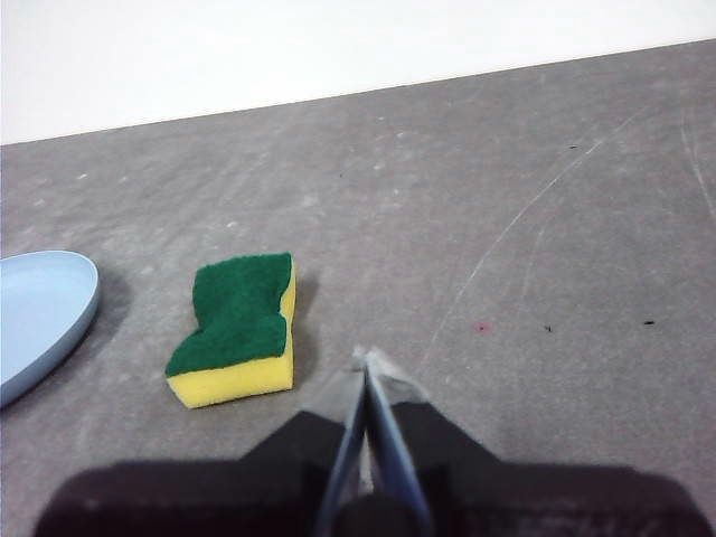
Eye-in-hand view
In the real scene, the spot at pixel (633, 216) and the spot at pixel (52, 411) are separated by 408 mm, point to point.
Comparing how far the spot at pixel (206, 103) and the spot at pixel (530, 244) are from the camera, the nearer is the spot at pixel (530, 244).
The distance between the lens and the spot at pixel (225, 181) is 564 mm.
